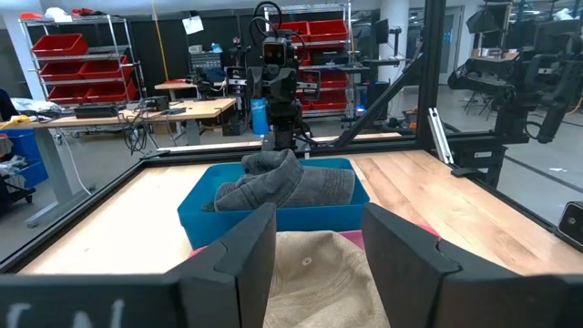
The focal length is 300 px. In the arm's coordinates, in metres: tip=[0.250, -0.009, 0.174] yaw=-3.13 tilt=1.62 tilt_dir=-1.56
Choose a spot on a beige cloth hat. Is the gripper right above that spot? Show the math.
Beige cloth hat: pixel (322, 292)
Going straight down, the gripper lands: below the picture
Offset right in the picture: about 0.009 m
Offset up in the picture: about 0.118 m
Picture right, in the arm's axes = (cos(yaw), sin(yaw)) = (cos(-3.13), sin(-3.13)) = (-1.000, -0.012)
Picture up, in the arm's axes = (-sin(yaw), cos(yaw)) = (0.012, -1.000)
Move = offset right * picture right + offset up * picture up = 0.009 * (-1.000, -0.012) + 0.118 * (0.012, -1.000) = (-0.008, -0.118) m
New position = tip + move = (0.250, -0.009) + (-0.008, -0.118) = (0.242, -0.127) m
Length of the move = sqrt((-0.008)^2 + (-0.118)^2) = 0.118 m
Lined up (within 0.02 m)? 0.118 >= 0.02, so no
